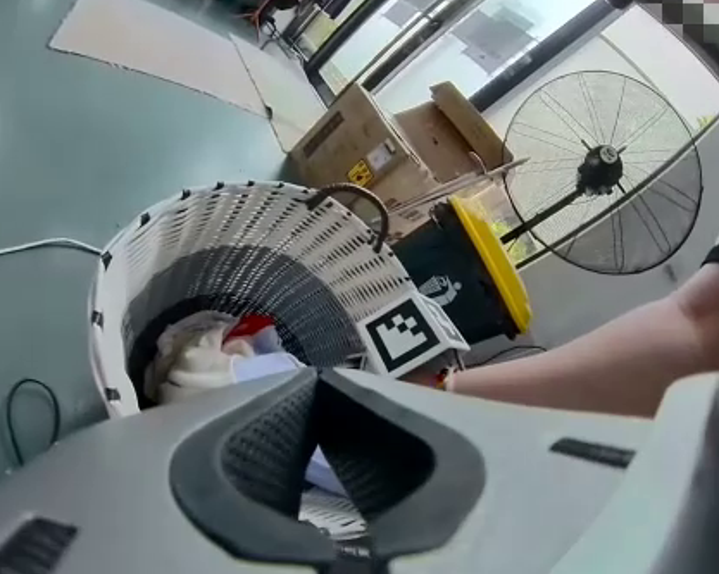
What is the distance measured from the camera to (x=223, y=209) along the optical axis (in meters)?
0.242

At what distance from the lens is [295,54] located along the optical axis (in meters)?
2.089

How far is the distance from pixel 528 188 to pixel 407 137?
592 millimetres

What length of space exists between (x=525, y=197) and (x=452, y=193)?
1.175ft

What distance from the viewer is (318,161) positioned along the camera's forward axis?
1001mm

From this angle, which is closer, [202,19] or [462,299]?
[462,299]

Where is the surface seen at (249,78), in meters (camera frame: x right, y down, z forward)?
(-0.624, -1.234, 1.143)

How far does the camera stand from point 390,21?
1.559 m

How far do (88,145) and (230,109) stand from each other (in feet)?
2.292

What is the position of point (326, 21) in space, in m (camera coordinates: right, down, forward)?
(-0.237, -2.839, 1.921)

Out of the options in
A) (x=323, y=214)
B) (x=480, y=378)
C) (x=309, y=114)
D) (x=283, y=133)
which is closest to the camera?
(x=480, y=378)

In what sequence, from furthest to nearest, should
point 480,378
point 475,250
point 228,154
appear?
point 228,154
point 475,250
point 480,378

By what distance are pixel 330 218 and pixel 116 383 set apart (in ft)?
0.994

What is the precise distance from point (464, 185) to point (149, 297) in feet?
3.126

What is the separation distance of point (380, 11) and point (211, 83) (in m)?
1.944

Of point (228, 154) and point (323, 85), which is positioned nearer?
point (228, 154)

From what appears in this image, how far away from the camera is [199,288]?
388 millimetres

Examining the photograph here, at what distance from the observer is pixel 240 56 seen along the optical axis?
3.970 feet

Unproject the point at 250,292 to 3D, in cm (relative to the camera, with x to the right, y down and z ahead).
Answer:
(-20.5, 1.4, 46.8)

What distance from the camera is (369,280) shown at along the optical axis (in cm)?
42.6

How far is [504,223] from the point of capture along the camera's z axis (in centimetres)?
138.4

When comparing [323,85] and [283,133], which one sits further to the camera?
[323,85]

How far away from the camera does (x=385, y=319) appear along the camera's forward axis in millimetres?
240
